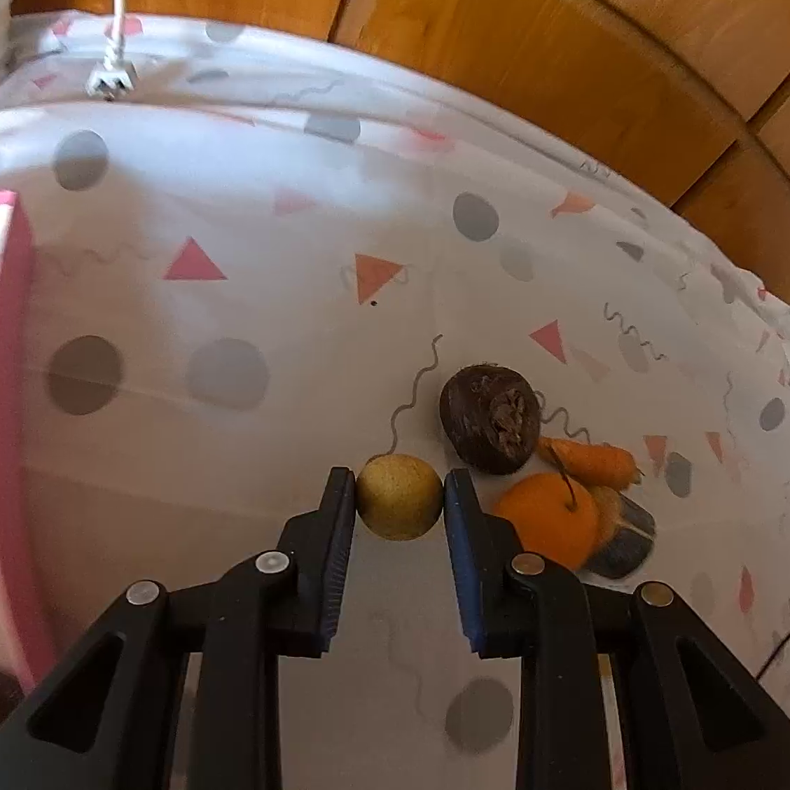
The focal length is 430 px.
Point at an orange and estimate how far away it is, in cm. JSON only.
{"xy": [552, 519], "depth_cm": 13.5}
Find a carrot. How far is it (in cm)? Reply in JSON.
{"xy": [594, 459], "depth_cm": 18.0}
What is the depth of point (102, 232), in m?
0.150
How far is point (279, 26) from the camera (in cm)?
25.4
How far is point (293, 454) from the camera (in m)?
0.143
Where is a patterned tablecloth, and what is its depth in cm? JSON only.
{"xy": [233, 216], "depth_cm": 18.3}
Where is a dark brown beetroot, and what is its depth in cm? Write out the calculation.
Pixel: (490, 419)
Edges: (489, 364), (489, 474)
Size in the image = 474 − 364 = 110 px
Real size ≈ 4.4 cm
Distance = focal length × real size ÷ size in the image = 430 × 4.4 ÷ 110 = 17.2 cm
